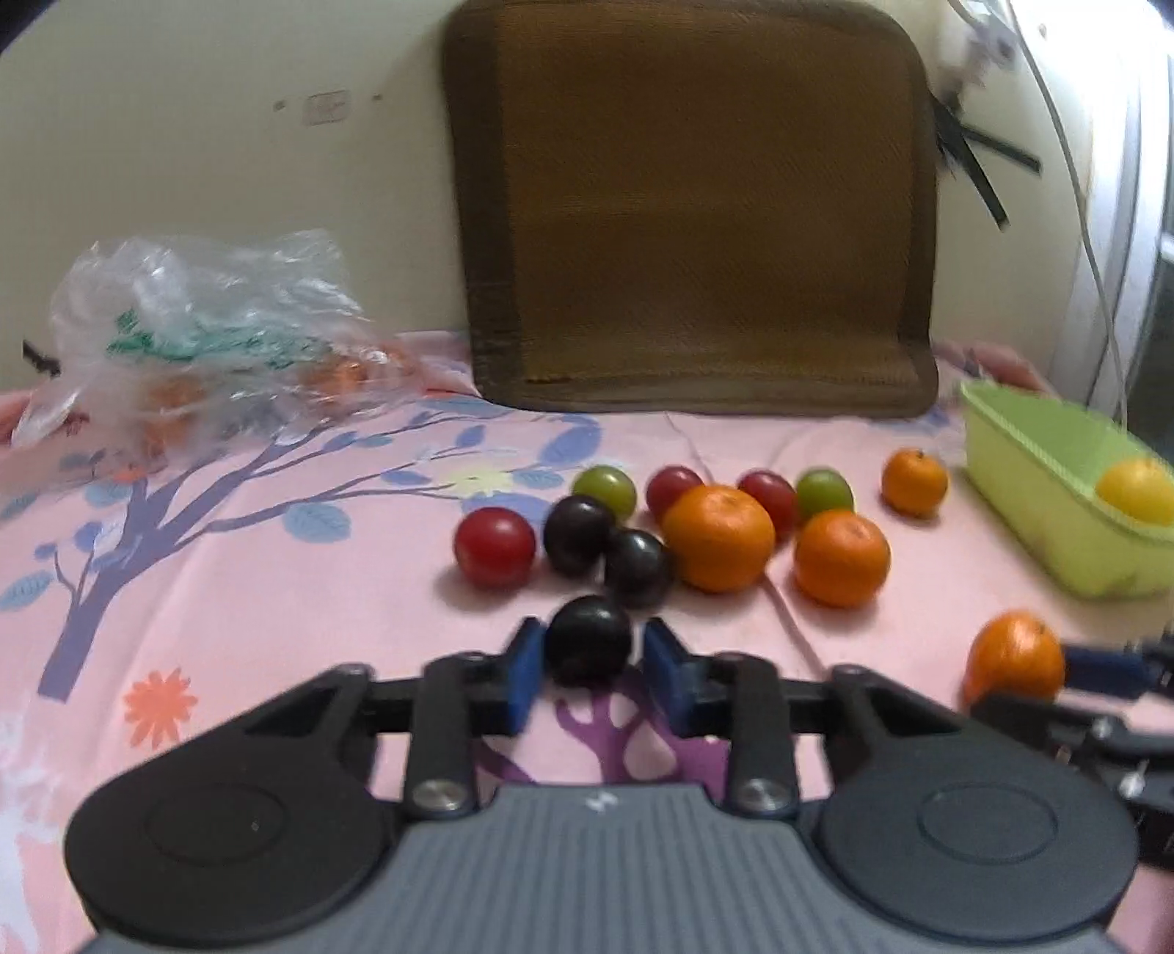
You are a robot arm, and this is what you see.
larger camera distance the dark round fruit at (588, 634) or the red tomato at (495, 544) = red tomato
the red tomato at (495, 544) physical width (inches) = 1
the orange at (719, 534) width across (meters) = 0.04
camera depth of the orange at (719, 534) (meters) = 0.18
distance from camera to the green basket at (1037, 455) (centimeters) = 20
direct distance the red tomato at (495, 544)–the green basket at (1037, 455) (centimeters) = 25
